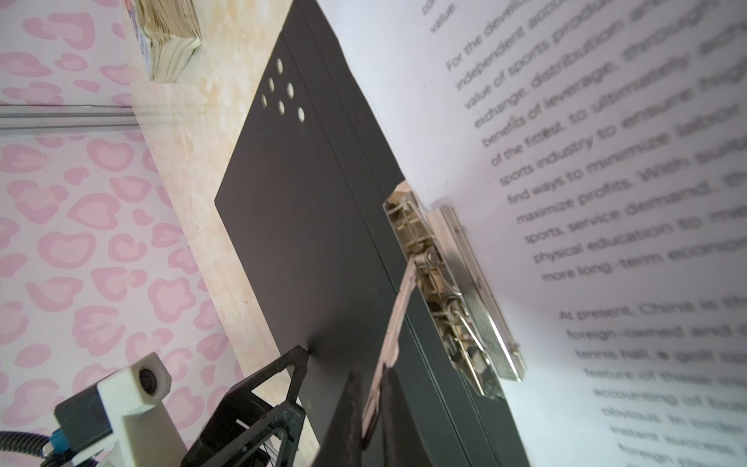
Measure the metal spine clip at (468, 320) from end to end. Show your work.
True size ≈ 9.7 cm
Opposite edges: (404, 182), (504, 396)
Apparent size = sqrt((504 - 404)^2 + (396 - 182)^2) = 236 px
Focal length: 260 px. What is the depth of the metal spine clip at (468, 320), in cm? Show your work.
Distance = focal length * true size / apparent size = 260 * 9.7 / 236 = 10.7 cm
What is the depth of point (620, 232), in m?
0.072
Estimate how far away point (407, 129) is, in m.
0.108
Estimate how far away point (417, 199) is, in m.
0.114
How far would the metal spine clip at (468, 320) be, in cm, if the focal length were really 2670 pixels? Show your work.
Distance = focal length * true size / apparent size = 2670 * 9.7 / 236 = 109.7 cm
